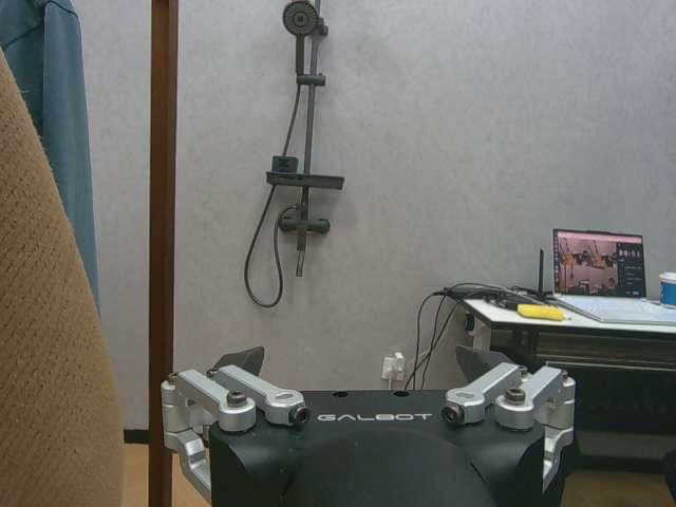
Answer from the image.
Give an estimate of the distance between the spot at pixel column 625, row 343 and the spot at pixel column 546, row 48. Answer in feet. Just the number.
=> 3.6
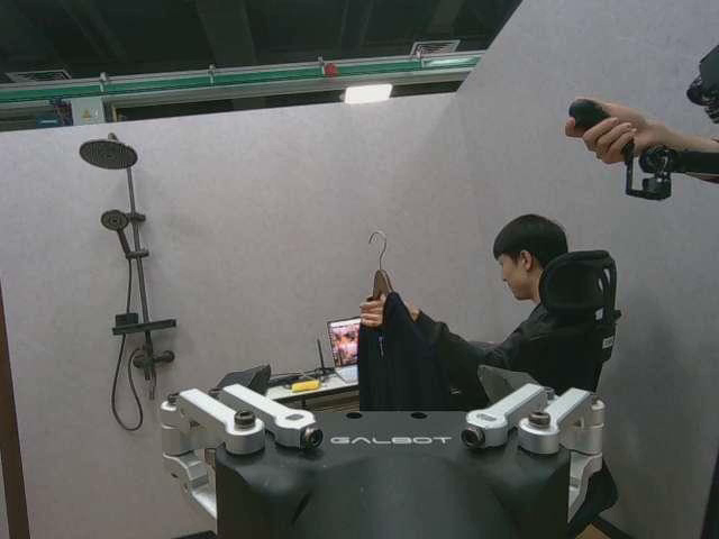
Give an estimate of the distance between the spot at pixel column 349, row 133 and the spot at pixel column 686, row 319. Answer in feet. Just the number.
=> 5.9
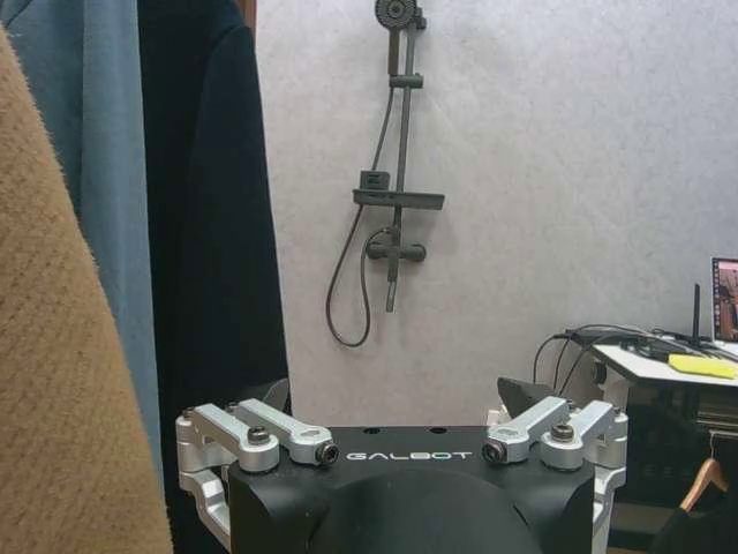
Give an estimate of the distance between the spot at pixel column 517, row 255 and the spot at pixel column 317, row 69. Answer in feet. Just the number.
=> 3.0
